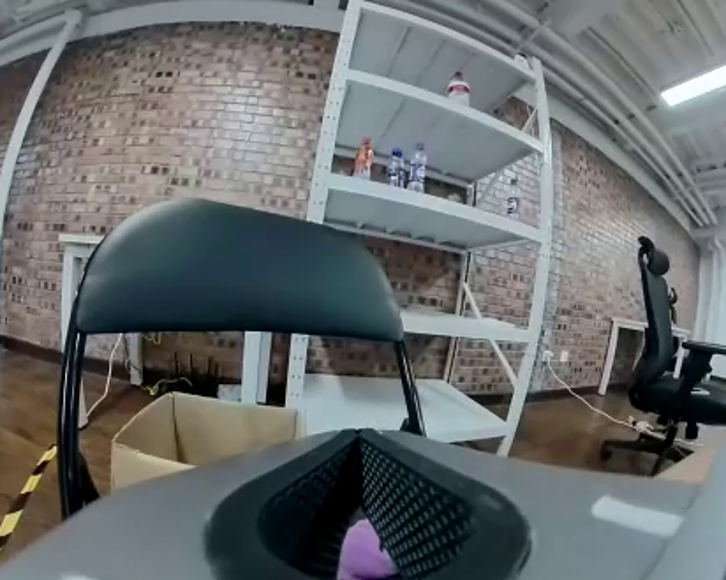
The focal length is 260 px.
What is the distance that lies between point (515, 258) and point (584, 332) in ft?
3.718

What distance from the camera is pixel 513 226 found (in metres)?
0.969

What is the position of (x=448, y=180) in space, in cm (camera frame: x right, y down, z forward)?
(52.5, -67.3, 154.7)

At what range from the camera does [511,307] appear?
175.5 cm

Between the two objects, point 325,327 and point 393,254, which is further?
point 393,254

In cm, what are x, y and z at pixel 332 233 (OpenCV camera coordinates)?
(-5.0, -9.3, 43.0)

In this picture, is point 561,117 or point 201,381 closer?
point 201,381

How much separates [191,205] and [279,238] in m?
0.129

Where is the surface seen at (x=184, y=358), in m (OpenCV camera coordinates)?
(-0.965, 0.365, 1.237)

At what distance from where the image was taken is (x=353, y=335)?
39.7cm

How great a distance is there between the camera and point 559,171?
1.884 metres

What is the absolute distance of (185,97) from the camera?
120.9 centimetres

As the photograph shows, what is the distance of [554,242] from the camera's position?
6.123ft

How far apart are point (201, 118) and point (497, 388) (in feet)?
8.524

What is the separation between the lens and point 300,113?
1.374 metres

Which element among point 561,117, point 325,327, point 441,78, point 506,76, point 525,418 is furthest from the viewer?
point 561,117

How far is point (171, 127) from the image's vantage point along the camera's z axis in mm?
1204

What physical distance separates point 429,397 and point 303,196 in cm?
125.8

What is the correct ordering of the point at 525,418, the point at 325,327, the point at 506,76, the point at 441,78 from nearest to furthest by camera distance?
the point at 325,327 → the point at 506,76 → the point at 441,78 → the point at 525,418

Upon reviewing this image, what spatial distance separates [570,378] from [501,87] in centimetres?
232.9

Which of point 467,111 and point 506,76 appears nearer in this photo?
point 467,111

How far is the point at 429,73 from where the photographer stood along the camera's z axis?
118.5 cm

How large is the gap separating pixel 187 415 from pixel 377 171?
146.8 centimetres
